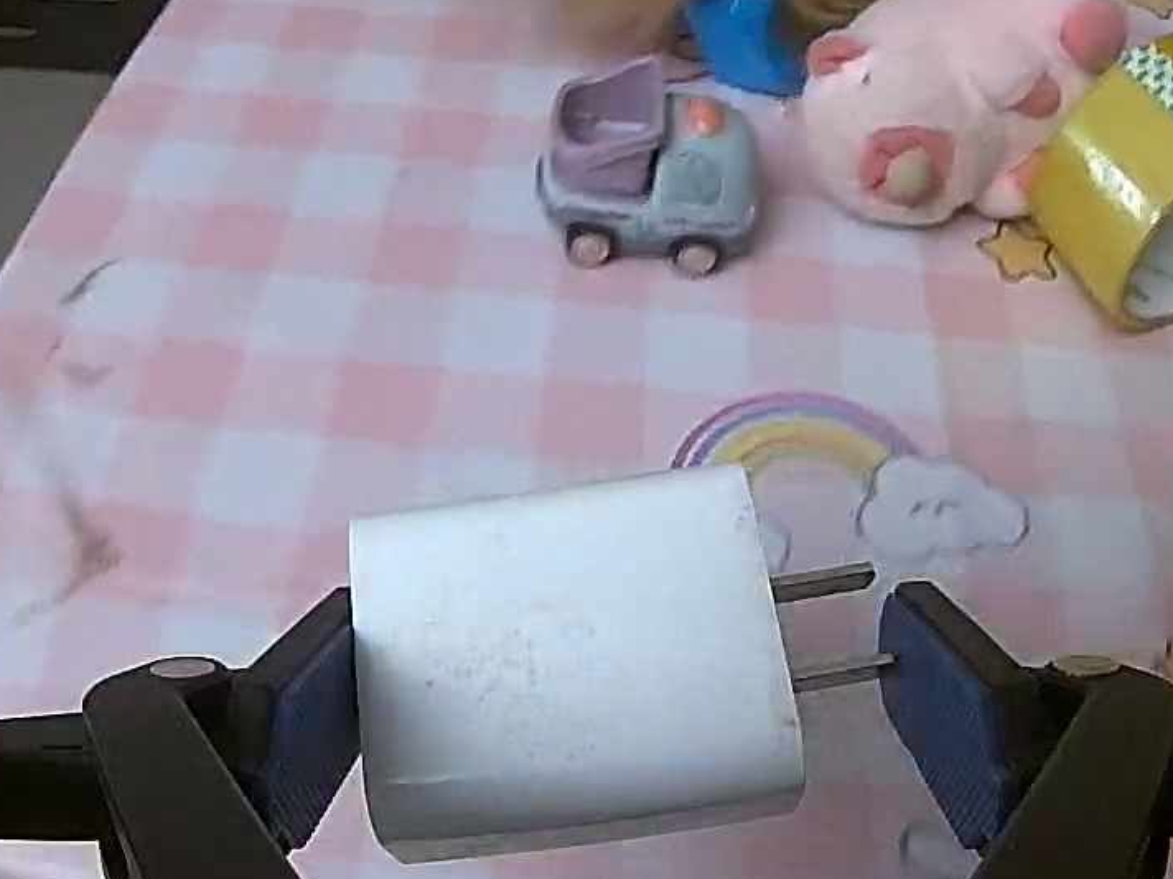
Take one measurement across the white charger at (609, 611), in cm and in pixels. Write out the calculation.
True size ≈ 4.0 cm
Edges: (593, 484), (639, 839)
Apparent size = √((639 - 593)² + (839 - 484)²) = 358 px
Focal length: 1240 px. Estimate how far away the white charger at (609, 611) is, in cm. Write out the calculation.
Distance = focal length · true size / apparent size = 1240 · 4.0 / 358 = 13.9 cm
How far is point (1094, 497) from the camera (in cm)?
30.9
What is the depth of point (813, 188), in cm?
38.1
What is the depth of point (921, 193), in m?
0.348
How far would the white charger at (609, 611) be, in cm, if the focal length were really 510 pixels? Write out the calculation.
Distance = focal length · true size / apparent size = 510 · 4.0 / 358 = 5.7 cm
